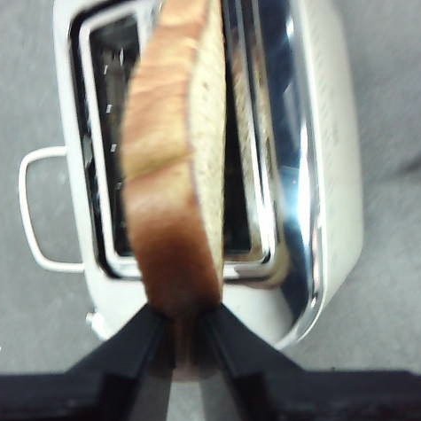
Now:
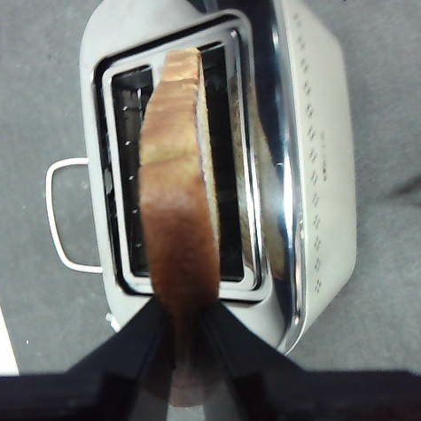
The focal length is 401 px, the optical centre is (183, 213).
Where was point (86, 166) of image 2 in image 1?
[64, 157]
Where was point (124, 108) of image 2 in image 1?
[104, 72]
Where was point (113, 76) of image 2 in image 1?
[92, 32]
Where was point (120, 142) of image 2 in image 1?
[102, 110]
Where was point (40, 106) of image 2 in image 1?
[12, 95]
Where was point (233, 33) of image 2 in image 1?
out of view
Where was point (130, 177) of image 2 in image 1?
[113, 148]
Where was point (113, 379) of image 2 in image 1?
on the gripper
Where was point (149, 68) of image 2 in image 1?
[133, 22]
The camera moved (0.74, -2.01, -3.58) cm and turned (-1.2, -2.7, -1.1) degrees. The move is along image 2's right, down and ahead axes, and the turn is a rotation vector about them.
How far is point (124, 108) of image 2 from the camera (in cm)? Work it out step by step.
Match in image 1: (104, 72)
Lens distortion: small
Corrected for the turn = (104, 72) rotated by (1.2, 2.7, 1.1) degrees = (126, 62)
Shift in y = 62 - 108 = -46 px
Pixels from centre = 62 - 213 = -151 px
Depth = (focal length · move down - pixels from centre · move ahead) / shift = (401 · (-2.01) - (-151) · (-3.58)) / (-46) = (-806.01 - 540.58) / (-46) = -1346.59 / (-46) = 29.3 cm
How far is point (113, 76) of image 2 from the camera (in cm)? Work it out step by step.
Match in image 1: (92, 32)
Lens distortion: small
Corrected for the turn = (92, 32) rotated by (1.2, 2.7, 1.1) degrees = (114, 22)
Shift in y = 22 - 76 = -54 px
Pixels from centre = 22 - 213 = -191 px
Depth = (focal length · move down - pixels from centre · move ahead) / shift = (401 · (-2.01) - (-191) · (-3.58)) / (-54) = (-806.01 - 683.78) / (-54) = -1489.79 / (-54) = 27.6 cm
